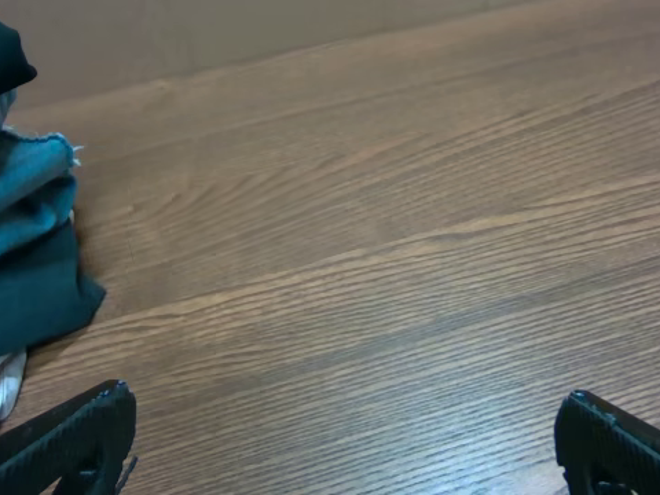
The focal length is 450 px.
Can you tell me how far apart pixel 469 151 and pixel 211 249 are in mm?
227

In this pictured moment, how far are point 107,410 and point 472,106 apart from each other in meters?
0.421

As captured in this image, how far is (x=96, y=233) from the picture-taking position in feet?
1.195

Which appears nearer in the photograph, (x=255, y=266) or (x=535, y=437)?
(x=535, y=437)

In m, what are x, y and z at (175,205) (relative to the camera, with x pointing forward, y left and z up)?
(0.378, 0.128, 0.035)

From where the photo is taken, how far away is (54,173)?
0.308 m

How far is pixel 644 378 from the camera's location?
0.731 feet

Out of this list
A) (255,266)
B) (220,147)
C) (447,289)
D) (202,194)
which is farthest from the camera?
(220,147)

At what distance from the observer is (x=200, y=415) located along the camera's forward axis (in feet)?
0.798

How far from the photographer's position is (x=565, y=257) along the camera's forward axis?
0.285m

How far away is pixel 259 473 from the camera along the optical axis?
0.218m

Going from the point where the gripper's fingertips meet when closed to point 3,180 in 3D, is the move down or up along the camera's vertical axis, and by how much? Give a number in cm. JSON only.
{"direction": "up", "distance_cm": 7.4}

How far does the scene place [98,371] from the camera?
0.272 m

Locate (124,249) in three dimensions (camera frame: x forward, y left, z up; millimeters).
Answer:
(346, 156, -2)

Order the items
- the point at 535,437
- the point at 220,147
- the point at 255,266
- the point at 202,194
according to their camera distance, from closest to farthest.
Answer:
the point at 535,437, the point at 255,266, the point at 202,194, the point at 220,147

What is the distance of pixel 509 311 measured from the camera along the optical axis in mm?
262

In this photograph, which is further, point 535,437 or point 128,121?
point 128,121

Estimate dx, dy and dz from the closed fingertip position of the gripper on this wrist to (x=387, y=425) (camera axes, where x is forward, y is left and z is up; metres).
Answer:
(0.130, -0.026, -0.057)

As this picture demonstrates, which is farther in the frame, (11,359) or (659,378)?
(11,359)

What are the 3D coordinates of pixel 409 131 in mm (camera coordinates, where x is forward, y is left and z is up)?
(411, -73, 107)

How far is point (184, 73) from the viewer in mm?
563

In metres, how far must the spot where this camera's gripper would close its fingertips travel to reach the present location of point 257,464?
0.151

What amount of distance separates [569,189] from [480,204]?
0.229ft

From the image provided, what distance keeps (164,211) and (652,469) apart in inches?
14.38

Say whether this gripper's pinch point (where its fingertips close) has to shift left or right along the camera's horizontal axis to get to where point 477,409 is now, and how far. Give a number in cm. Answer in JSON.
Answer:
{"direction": "right", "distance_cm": 7.3}

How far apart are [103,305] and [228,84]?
0.320 metres

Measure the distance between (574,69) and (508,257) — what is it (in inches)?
11.39
